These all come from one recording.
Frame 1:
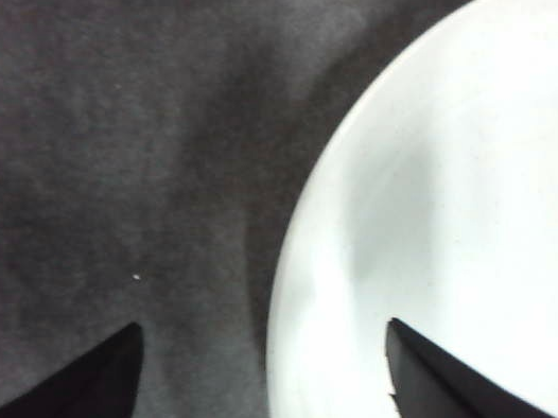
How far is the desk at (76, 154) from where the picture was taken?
12.8 cm
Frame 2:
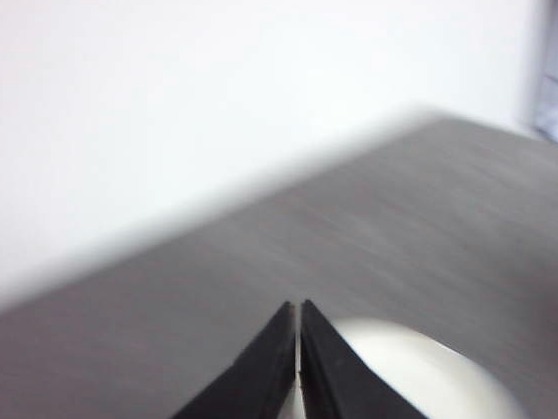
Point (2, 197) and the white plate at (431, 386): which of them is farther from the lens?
Point (2, 197)
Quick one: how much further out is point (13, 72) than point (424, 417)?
49.5 cm
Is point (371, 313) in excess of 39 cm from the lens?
Yep
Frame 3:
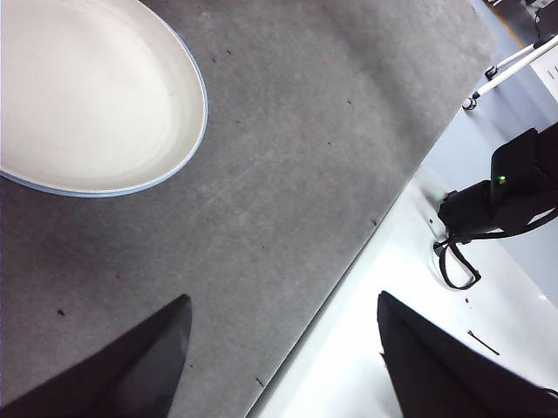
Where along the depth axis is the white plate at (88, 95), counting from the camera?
32.0 cm
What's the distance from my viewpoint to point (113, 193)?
28.0 cm
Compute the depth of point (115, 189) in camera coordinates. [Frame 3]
28.1 cm
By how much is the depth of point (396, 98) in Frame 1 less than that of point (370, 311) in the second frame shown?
47.5 cm
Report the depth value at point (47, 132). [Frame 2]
61.5 cm
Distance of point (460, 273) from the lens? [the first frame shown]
14.5 cm
